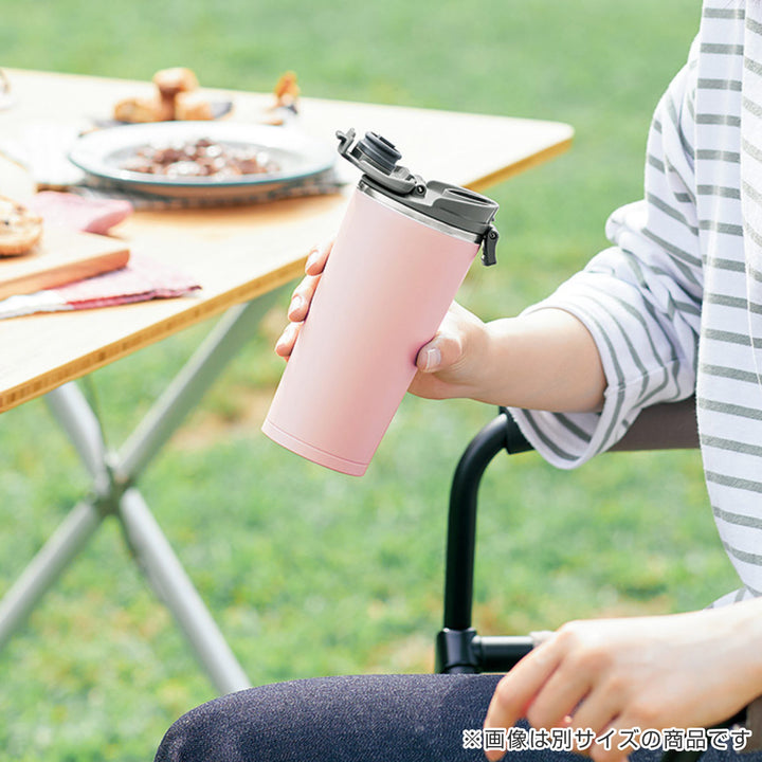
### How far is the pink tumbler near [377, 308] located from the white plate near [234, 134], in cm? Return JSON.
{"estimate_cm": 54}

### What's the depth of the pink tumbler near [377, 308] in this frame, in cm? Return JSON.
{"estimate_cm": 110}

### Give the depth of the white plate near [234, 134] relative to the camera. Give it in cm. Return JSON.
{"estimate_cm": 160}

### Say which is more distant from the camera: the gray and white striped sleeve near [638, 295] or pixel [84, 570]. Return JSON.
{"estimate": "pixel [84, 570]"}

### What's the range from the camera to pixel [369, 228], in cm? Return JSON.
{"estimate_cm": 109}

